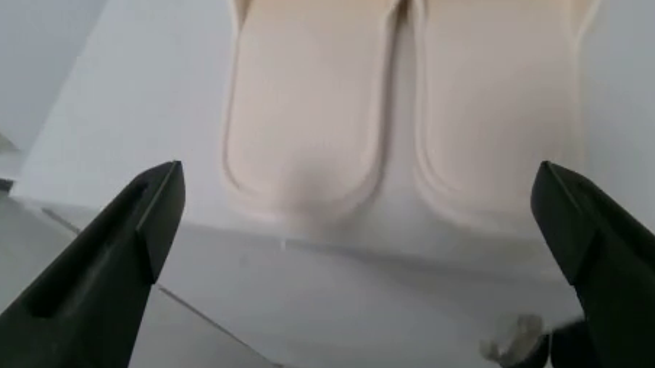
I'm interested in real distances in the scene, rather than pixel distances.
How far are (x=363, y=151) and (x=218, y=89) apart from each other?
0.317 feet

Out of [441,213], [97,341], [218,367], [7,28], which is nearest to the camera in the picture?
[97,341]

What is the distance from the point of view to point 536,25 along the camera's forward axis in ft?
0.887

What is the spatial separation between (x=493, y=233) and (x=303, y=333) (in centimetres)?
34.1

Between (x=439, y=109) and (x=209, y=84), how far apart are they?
134mm

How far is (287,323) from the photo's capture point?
0.474 meters

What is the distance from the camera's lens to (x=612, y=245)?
9.8 centimetres

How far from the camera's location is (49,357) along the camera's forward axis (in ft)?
0.237

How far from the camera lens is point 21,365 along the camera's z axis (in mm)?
70

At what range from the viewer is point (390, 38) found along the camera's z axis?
0.272 meters

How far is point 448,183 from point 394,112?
5.2 cm

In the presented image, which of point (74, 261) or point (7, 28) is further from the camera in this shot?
point (7, 28)

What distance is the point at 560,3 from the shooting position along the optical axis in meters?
0.274

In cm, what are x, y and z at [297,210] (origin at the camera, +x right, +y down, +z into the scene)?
(-1.5, 1.3, 23.8)

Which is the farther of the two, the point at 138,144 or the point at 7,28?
the point at 7,28

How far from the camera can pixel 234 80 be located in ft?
0.871

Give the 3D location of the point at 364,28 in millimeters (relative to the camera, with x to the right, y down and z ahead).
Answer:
(21, -88, 273)

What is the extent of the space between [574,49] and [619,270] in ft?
0.683

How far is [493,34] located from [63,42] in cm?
60.4

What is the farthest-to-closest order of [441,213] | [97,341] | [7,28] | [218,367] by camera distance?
1. [218,367]
2. [7,28]
3. [441,213]
4. [97,341]

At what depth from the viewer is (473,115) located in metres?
0.257

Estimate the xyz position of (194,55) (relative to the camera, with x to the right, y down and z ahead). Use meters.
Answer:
(-0.081, -0.078, 0.294)

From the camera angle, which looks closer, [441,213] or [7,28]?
[441,213]
